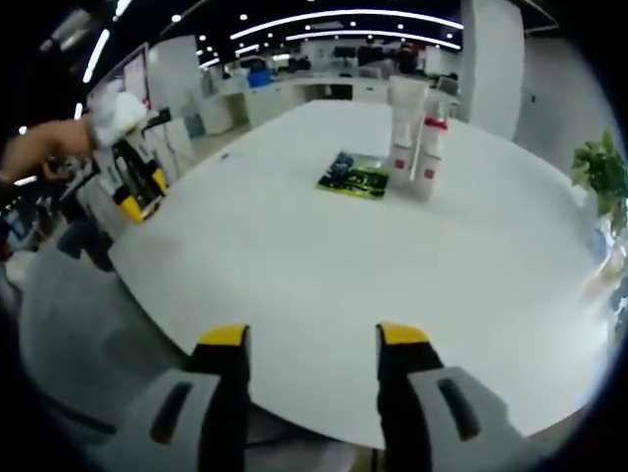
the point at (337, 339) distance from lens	175 mm
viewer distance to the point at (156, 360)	151 mm
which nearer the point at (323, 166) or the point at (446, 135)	the point at (323, 166)
